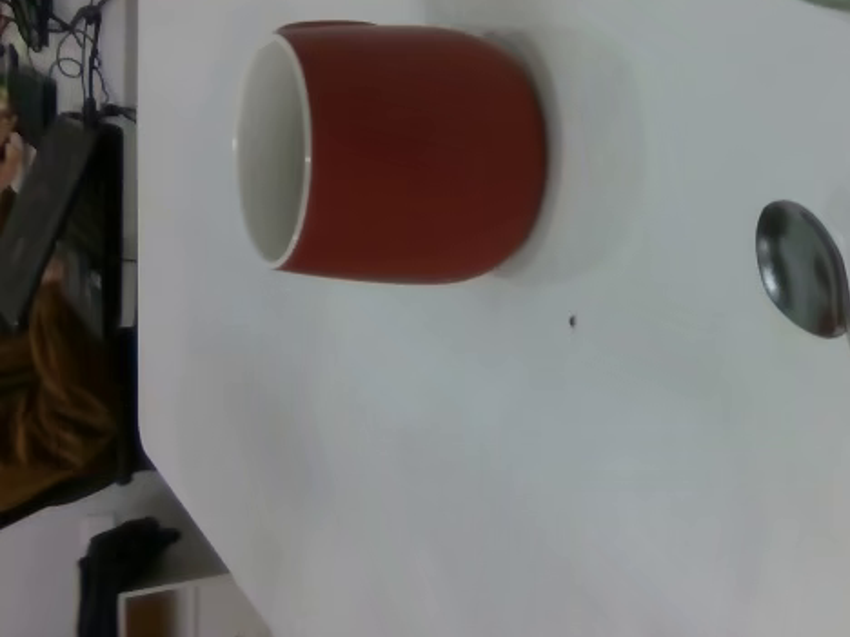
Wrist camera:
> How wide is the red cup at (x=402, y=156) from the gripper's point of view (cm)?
roughly 11.4cm
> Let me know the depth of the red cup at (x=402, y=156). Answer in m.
roughly 0.354m
